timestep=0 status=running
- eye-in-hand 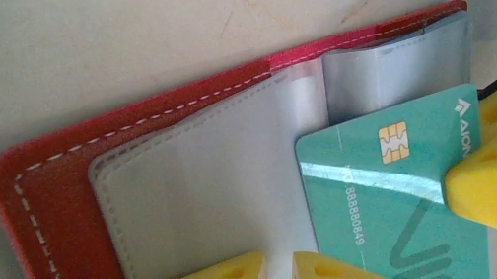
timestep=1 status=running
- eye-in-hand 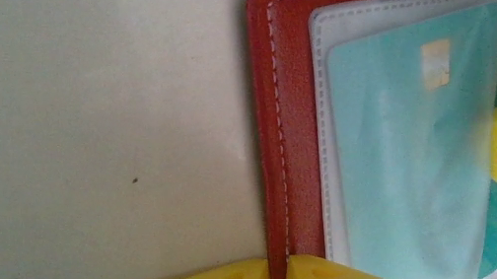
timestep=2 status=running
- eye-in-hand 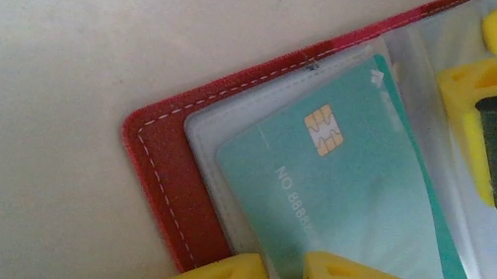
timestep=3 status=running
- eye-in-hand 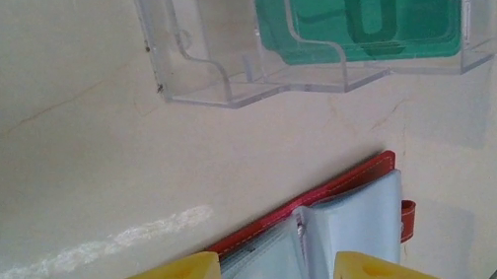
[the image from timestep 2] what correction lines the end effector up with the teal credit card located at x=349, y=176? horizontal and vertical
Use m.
0.019 meters right, 0.017 meters up
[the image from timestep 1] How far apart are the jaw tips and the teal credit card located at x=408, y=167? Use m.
0.043 meters
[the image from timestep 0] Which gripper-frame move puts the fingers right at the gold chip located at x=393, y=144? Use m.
0.032 meters right, 0.021 meters up, 0.025 meters forward
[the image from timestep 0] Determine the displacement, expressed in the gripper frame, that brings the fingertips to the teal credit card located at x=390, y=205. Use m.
0.033 meters right, 0.002 meters up, 0.023 meters forward
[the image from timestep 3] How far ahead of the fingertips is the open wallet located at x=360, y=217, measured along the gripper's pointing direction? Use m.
0.085 meters
